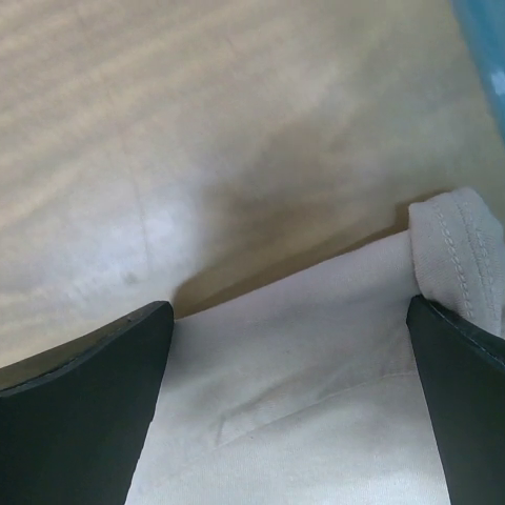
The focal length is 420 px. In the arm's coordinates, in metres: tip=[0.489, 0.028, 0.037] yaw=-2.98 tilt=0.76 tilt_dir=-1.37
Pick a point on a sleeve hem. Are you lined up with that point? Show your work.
Sleeve hem: pixel (471, 263)
Where the gripper would land if lowered straight down: (289, 309)
Gap right in the image ≈ 0.059 m
Gap up in the image ≈ 0.018 m
Image right, in the arm's axes = (cos(yaw), sin(yaw)) = (cos(-2.98), sin(-2.98)) = (-0.987, -0.161)
Image up, in the arm's axes = (-sin(yaw), cos(yaw)) = (0.161, -0.987)
Move = gap right × image right + gap up × image up = 0.059 × (-0.987, -0.161) + 0.018 × (0.161, -0.987) = (-0.055, -0.027) m
Target = tip + move = (0.489, 0.028) + (-0.055, -0.027) = (0.434, 0.001) m
Distance to move = √((-0.055)² + (-0.027)²) = 0.061 m
Lined up (within 0.02 m)? 0.061 ≥ 0.02, so no
